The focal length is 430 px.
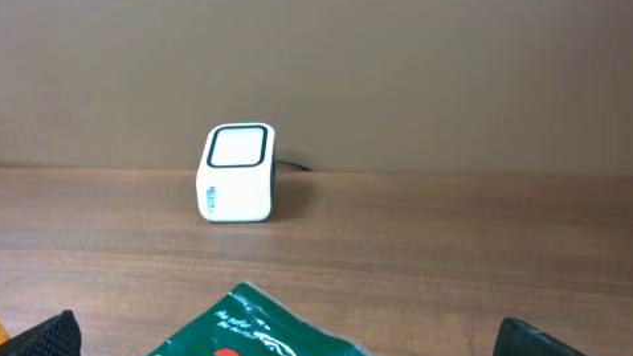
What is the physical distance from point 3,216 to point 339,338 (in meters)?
0.502

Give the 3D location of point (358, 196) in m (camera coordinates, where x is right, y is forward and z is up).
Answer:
(0.054, 0.570, -0.024)

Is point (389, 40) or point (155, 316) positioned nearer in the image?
point (155, 316)

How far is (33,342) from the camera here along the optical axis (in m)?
0.075

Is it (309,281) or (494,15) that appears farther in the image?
(494,15)

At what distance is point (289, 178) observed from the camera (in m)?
0.632

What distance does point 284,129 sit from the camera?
2.064ft

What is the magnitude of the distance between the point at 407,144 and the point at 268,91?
0.210 meters

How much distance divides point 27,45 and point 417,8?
57.1 centimetres

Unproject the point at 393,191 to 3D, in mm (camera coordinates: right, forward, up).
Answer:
(102, 578, -18)

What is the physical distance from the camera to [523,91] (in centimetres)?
56.4

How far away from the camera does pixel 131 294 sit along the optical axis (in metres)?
0.400

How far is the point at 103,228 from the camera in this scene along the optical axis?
1.697 feet

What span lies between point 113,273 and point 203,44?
0.330 meters

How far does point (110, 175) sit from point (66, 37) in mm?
215

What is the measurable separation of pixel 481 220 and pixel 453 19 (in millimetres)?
246

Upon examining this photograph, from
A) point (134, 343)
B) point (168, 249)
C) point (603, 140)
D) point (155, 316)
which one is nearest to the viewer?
point (134, 343)

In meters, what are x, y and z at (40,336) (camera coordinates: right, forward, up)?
(-0.052, 0.077, -0.030)

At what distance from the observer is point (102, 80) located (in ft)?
2.070

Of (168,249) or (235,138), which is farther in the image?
(235,138)

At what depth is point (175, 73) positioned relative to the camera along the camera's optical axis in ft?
2.007

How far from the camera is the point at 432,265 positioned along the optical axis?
1.409 feet

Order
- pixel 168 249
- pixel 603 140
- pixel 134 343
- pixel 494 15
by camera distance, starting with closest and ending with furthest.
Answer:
pixel 134 343 < pixel 168 249 < pixel 494 15 < pixel 603 140
